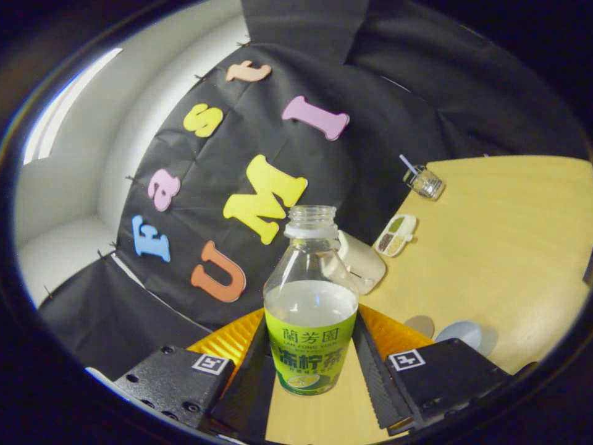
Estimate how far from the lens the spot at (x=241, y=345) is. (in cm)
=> The range from the camera to the spot at (x=241, y=345) is 8.4 cm.
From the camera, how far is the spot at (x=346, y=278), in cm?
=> Seen from the camera, the spot at (x=346, y=278) lies at a depth of 10.8 cm.
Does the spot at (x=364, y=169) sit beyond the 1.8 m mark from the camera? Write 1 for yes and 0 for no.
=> 0
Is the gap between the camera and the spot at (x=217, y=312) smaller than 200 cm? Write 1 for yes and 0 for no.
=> 1
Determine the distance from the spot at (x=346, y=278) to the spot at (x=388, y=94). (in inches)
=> The actual distance between the spot at (x=346, y=278) and the spot at (x=388, y=94) is close to 38.9 in.
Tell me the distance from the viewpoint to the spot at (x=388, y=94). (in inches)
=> The distance between the lens and the spot at (x=388, y=94) is 25.8 in.
